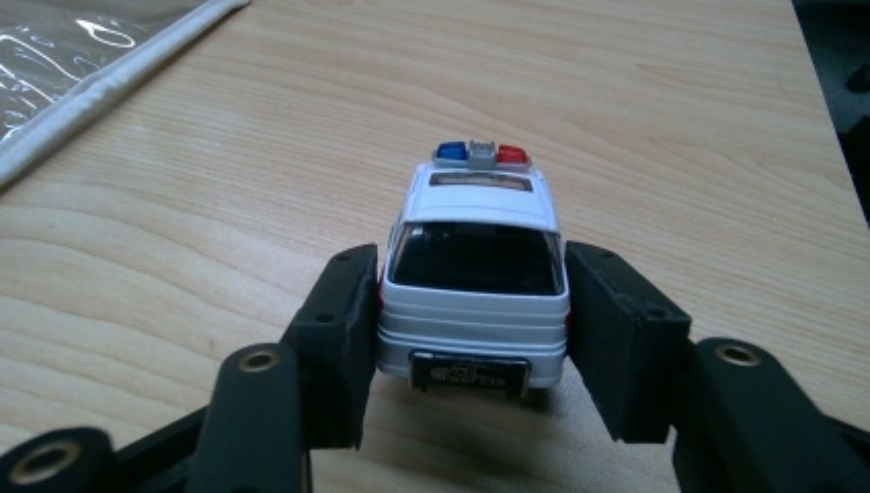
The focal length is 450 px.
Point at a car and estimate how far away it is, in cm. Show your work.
Pixel: (475, 296)
Endpoints: (387, 262), (565, 272)
Size in the image = √((565 − 387)² + (272 − 262)²) = 178 px
Physical size ≈ 3.3 cm
Distance from the camera = focal length × physical size ÷ size in the image = 450 × 3.3 ÷ 178 = 8.3 cm
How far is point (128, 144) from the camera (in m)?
0.169
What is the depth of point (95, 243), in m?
0.140
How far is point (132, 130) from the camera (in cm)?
17.4
